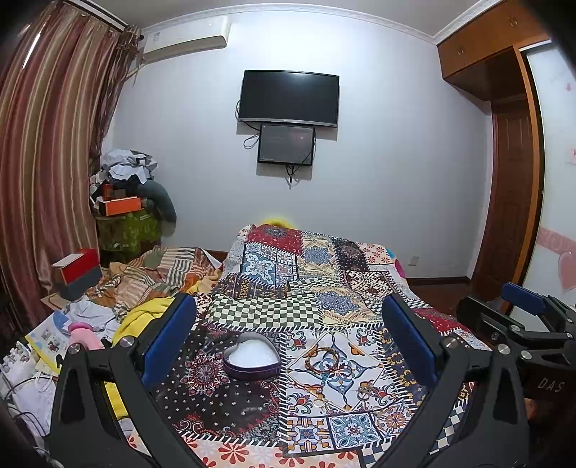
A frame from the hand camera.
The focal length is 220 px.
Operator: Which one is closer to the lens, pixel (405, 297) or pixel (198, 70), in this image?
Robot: pixel (405, 297)
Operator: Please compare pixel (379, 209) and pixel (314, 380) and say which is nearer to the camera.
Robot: pixel (314, 380)
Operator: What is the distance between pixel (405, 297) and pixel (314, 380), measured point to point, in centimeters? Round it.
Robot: 54
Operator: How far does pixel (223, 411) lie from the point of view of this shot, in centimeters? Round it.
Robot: 23
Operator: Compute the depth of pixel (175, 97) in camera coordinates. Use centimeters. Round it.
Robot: 144
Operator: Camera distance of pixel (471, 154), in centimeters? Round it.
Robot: 151
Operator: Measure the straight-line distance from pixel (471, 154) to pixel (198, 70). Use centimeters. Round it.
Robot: 262
